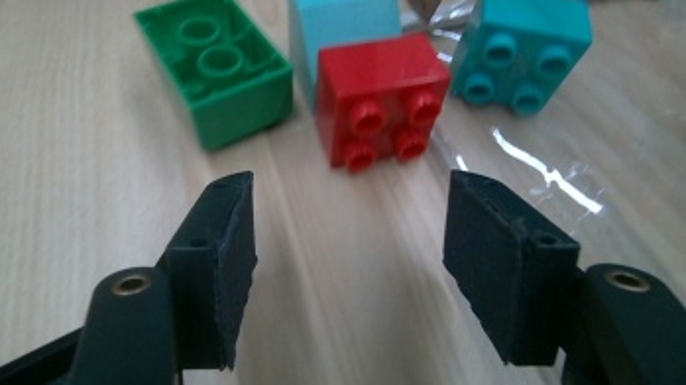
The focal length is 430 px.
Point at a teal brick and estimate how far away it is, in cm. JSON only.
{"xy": [519, 46], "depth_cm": 12.4}
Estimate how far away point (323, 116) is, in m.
0.125
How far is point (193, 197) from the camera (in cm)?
12.5
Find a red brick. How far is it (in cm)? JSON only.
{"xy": [380, 99], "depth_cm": 10.9}
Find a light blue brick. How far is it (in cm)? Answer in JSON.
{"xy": [344, 10], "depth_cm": 12.6}
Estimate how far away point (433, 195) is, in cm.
12.7
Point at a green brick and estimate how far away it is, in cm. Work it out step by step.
Pixel: (215, 65)
Edge pixels: (176, 84), (265, 37)
Apparent size = sqrt((265 - 176)**2 + (84 - 37)**2) = 101 px
Real size ~ 2.9 cm
Depth = focal length * real size / apparent size = 430 * 2.9 / 101 = 12.3 cm
